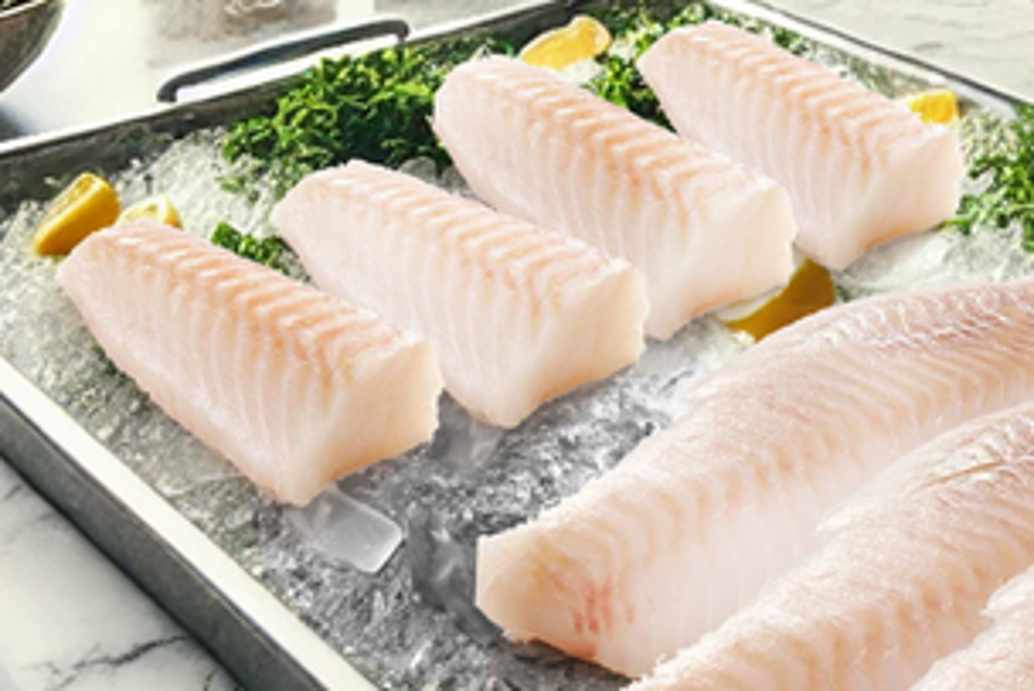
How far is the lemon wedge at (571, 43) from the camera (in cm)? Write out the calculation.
Edge pixels: (530, 65), (606, 27)
Physical size ≈ 6.6 cm
Apparent size = sqrt((606 - 530)^2 + (65 - 27)^2) = 85 px
Focal length ≈ 2040 px
Depth = focal length * physical size / apparent size = 2040 * 6.6 / 85 = 158.4 cm
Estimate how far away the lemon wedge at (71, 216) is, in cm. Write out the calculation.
Edge pixels: (31, 246), (116, 189)
Physical size ≈ 6.8 cm
Apparent size = sqrt((116 - 31)^2 + (246 - 189)^2) = 102 px
Depth = focal length * physical size / apparent size = 2040 * 6.8 / 102 = 136.0 cm
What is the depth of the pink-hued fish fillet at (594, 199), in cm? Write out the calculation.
Edge pixels: (434, 96), (788, 282)
Physical size ≈ 26.1 cm
Apparent size = sqrt((788 - 434)^2 + (282 - 96)^2) = 400 px
Depth = focal length * physical size / apparent size = 2040 * 26.1 / 400 = 133.1 cm
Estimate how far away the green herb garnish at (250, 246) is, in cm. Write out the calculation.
Edge pixels: (210, 235), (290, 264)
Physical size ≈ 5.6 cm
Apparent size = sqrt((290 - 210)^2 + (264 - 235)^2) = 85 px
Depth = focal length * physical size / apparent size = 2040 * 5.6 / 85 = 134.4 cm
